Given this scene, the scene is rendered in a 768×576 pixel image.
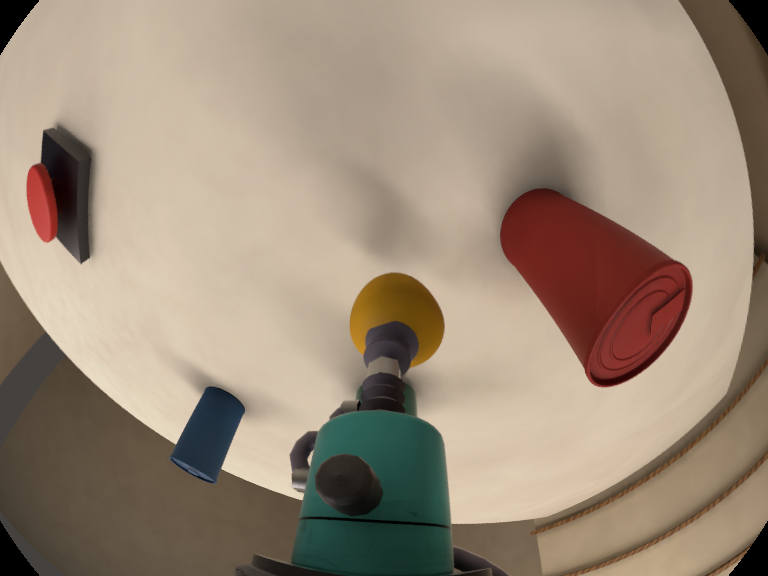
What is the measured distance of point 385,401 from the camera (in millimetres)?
83

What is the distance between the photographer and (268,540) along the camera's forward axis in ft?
7.425

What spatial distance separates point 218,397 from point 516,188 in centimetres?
39.9

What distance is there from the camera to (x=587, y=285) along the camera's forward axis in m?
0.088

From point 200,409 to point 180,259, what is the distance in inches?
7.89

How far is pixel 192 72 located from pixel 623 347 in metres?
0.314

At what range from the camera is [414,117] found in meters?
0.145

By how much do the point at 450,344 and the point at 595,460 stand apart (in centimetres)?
68.4

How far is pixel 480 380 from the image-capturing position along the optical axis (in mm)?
264

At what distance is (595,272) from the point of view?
0.280 feet

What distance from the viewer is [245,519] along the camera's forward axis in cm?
234.0

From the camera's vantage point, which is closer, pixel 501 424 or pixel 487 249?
pixel 487 249

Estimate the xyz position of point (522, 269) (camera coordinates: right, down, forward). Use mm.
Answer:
(85, -11, 152)

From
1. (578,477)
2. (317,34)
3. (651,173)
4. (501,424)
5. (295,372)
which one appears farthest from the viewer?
(578,477)

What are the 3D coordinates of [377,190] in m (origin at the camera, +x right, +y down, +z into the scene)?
(-0.004, -0.064, 0.171)

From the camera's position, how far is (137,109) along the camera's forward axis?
12.7 cm

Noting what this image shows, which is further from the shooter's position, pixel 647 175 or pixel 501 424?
pixel 501 424

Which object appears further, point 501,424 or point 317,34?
point 501,424

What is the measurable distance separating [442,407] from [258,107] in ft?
1.109

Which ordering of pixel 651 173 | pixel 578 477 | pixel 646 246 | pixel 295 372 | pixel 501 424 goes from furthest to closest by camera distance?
pixel 578 477 > pixel 501 424 > pixel 295 372 > pixel 651 173 > pixel 646 246

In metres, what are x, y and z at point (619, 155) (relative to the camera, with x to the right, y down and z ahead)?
(0.185, -0.104, 0.137)

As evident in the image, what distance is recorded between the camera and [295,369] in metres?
0.267

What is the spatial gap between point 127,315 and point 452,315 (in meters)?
0.410
